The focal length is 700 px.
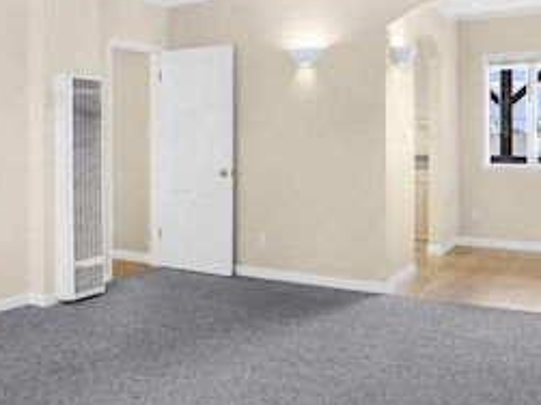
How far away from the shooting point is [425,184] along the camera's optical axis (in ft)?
27.8

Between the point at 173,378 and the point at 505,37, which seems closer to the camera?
the point at 173,378

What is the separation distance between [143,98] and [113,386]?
3.95 m

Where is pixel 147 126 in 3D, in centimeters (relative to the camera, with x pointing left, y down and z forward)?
(123, -76, 691)

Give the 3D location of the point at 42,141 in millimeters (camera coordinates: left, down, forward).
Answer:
(1712, -453, 5069)

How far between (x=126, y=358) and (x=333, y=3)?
348cm

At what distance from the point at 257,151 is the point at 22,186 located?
2196mm

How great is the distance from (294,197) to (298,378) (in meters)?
2.56

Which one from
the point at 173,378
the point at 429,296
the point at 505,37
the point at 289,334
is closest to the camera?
the point at 173,378

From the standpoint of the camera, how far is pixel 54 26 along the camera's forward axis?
506 cm

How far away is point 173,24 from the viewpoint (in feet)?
21.9

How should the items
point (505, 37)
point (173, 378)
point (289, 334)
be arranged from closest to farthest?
point (173, 378) → point (289, 334) → point (505, 37)

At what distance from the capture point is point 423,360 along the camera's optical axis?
4.31 metres

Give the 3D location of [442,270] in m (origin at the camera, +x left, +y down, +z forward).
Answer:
(-1.50, 0.59, 7.05)

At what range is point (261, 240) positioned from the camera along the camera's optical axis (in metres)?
6.44

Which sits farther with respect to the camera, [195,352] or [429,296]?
[429,296]

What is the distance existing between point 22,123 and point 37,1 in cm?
94

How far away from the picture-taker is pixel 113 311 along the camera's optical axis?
5.08 meters

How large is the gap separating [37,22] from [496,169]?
213 inches

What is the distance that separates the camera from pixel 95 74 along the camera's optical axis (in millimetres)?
5563

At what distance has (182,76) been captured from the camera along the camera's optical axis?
6.51m

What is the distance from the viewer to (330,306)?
215 inches

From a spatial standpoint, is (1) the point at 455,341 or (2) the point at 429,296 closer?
(1) the point at 455,341
